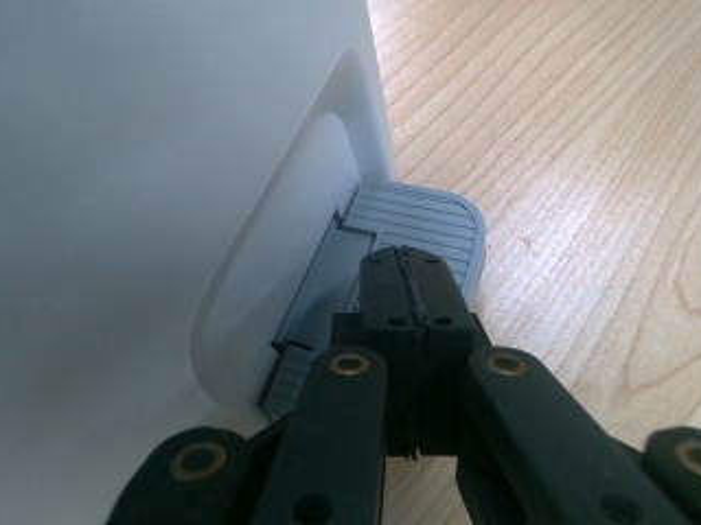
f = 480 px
Q: What is the distance between the camera and point (x=539, y=390), in centimeters?
A: 6.4
Q: Are the camera and point (x=669, y=38) separated by more than 12 centimetres? Yes or no?
A: yes
Q: I'm checking: point (x=592, y=309) further than 20 centimetres from the camera? Yes or no?
A: no
